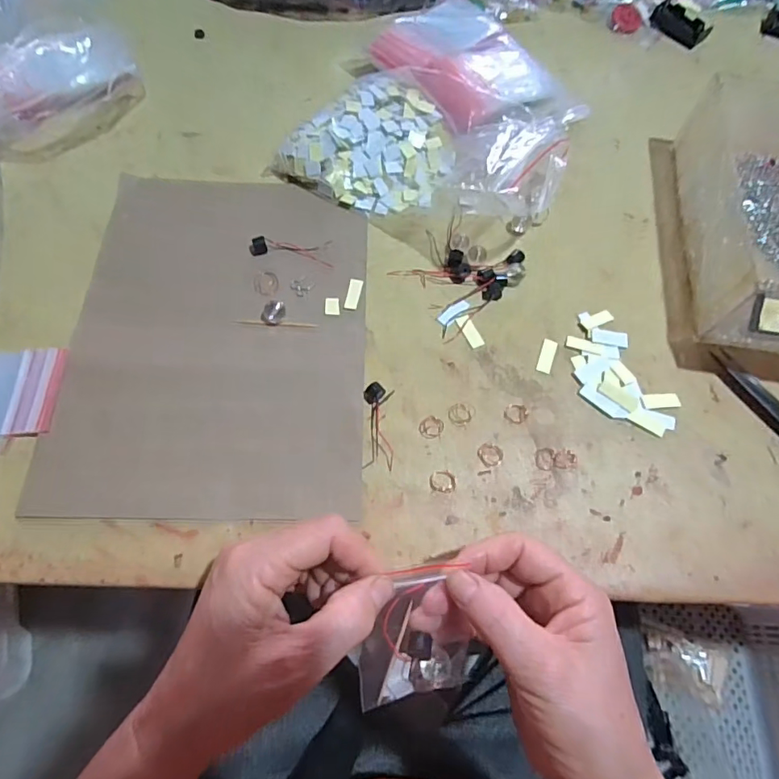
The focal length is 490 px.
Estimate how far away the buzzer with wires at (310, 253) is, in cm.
39.1
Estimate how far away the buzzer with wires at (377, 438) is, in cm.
33.1
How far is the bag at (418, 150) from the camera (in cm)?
42.0
